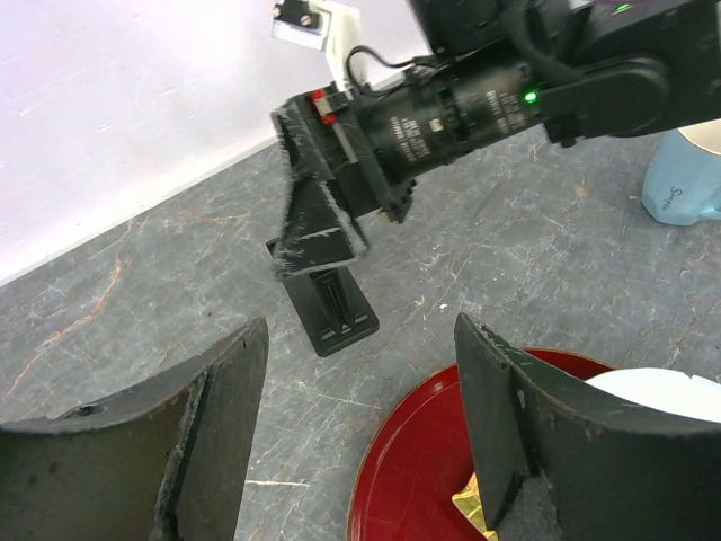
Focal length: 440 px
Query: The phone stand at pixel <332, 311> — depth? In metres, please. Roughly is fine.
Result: Somewhere near 0.41 m.
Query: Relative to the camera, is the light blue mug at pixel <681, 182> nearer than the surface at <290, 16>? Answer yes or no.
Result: no
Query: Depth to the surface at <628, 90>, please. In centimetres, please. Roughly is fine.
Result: I'd say 20 cm.
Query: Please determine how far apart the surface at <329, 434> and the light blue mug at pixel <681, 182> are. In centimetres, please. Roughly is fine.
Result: The distance is about 42 cm.
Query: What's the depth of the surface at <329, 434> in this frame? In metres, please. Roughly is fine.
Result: The depth is 0.39 m.
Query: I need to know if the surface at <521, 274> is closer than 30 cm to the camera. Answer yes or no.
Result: no
